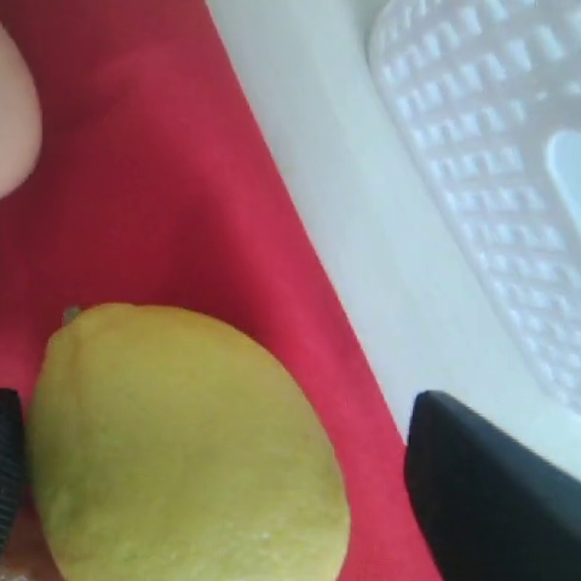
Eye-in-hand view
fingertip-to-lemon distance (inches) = 1
